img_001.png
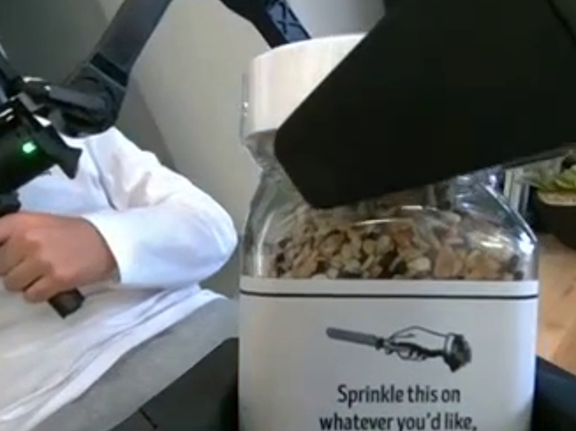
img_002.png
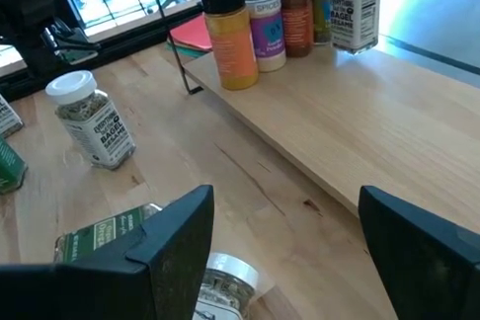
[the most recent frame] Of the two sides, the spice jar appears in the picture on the left.
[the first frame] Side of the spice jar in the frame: right.
